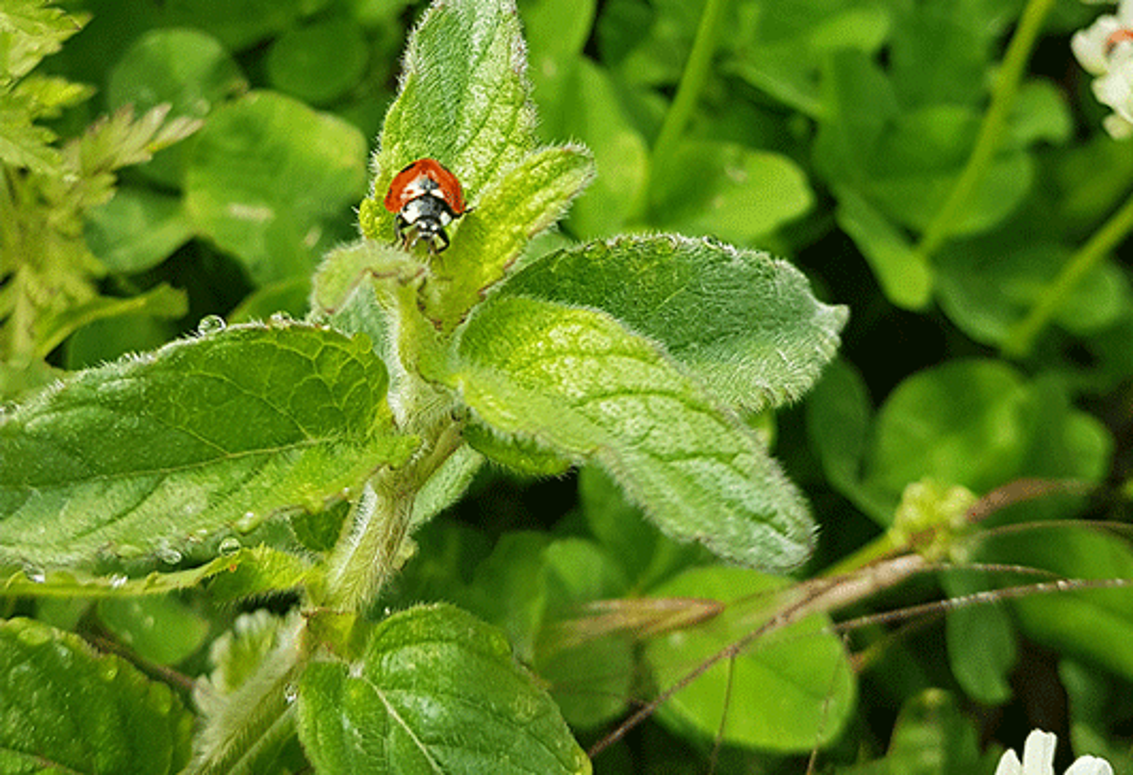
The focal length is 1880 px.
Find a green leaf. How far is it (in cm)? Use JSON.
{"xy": [631, 424], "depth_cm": 11.5}
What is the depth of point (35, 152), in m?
0.146
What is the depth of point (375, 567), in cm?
13.2
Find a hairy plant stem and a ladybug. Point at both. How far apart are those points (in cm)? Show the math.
Hairy plant stem: at (395, 484), depth: about 12.9 cm
Ladybug: at (424, 203), depth: about 12.5 cm
Offset across the image: about 1.9 cm
Depth offset = 12.9 - 12.5 = 0.4 cm
Distance = sqrt(offset across the image^2 + depth offset^2) = sqrt(1.9^2 + 0.4^2) = 1.9 cm
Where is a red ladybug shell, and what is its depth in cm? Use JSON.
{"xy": [414, 188], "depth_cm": 12.6}
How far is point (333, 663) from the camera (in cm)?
12.9
